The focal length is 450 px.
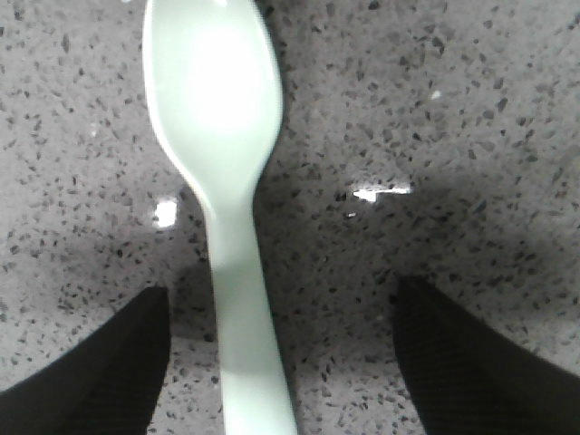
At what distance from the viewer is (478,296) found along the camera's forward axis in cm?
12.2

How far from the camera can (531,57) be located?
11.0 cm

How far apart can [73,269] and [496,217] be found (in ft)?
0.382

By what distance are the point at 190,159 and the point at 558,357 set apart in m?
0.114

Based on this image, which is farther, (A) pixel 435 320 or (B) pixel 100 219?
(B) pixel 100 219

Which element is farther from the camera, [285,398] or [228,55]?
[285,398]

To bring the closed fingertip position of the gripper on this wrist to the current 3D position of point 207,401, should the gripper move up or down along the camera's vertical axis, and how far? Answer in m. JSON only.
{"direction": "down", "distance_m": 0.030}

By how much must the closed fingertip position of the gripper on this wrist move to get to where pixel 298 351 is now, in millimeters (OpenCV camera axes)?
(5, 14, 8)

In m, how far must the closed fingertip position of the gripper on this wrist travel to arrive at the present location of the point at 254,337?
0.010

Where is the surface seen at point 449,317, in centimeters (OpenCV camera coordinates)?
(3.5, 2.5, 9.4)

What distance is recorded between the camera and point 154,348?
10.0 centimetres

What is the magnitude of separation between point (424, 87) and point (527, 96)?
1.00 inches

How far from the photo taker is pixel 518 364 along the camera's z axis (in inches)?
3.05

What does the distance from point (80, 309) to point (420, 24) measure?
12.0 centimetres

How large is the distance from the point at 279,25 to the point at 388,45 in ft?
0.090

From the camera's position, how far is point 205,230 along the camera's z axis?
12.2cm

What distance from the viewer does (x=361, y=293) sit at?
0.406 ft

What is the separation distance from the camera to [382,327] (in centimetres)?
12.5

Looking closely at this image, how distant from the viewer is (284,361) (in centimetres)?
12.9

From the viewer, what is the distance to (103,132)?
0.119 meters

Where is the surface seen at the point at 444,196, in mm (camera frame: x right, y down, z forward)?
(43, 0, 118)

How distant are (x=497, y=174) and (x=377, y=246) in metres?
0.035

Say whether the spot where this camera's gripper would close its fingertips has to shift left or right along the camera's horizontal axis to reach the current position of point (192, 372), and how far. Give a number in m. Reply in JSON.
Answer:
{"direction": "left", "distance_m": 0.026}

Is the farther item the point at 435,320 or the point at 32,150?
the point at 32,150

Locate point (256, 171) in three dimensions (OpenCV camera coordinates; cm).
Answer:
(-0.6, -0.6, 11.0)
